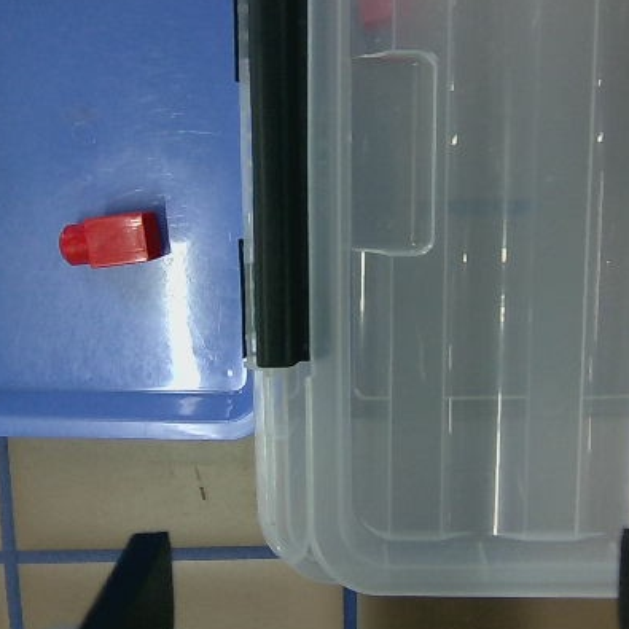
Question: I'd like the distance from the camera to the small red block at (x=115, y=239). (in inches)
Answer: 18.0

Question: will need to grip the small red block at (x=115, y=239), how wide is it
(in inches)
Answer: 1.2

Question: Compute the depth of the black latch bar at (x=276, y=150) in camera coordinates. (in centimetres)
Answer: 30.9

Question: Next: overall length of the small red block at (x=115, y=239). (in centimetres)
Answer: 6.3

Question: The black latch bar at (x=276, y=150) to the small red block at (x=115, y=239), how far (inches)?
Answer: 7.5

